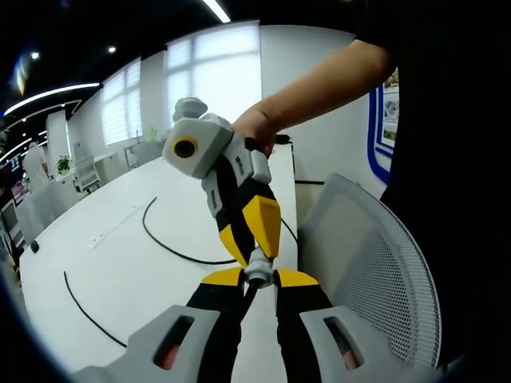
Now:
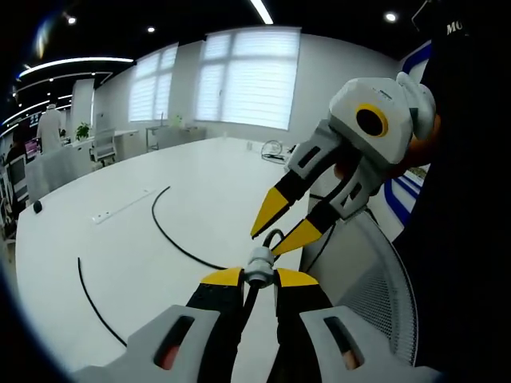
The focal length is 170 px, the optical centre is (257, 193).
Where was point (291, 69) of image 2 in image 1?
[255, 63]
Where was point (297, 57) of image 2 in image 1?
[259, 49]
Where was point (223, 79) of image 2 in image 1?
[190, 85]
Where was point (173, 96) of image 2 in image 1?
[144, 112]
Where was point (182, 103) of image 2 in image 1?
[154, 116]
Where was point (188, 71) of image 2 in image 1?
[155, 83]
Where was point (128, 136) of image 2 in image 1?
[107, 159]
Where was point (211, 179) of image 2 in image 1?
[194, 182]
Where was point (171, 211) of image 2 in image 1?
[161, 220]
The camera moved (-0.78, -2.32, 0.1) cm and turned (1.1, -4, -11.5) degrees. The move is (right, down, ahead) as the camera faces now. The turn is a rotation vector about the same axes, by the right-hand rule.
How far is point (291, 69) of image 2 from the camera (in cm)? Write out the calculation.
In image 1: (255, 63)
Lens distortion: too large to triangulate
Depth by eye ≈ 206.6 cm
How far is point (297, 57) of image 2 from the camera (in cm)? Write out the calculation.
In image 1: (259, 49)
Lens distortion: too large to triangulate
Depth by eye ≈ 194.4 cm
